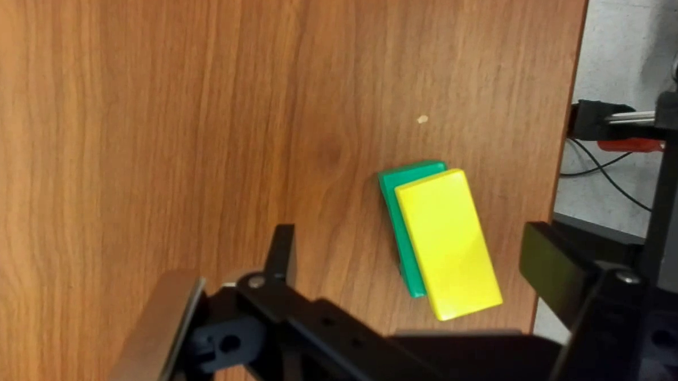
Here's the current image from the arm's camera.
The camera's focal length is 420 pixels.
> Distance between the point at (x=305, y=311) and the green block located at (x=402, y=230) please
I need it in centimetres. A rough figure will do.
About 10cm.
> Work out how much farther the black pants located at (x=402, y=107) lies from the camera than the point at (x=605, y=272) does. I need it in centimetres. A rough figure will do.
No black pants in view, so I can't say.
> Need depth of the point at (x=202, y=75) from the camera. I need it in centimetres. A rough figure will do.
Approximately 22cm.
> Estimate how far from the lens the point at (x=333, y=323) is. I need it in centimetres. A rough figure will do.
The depth is 9cm.
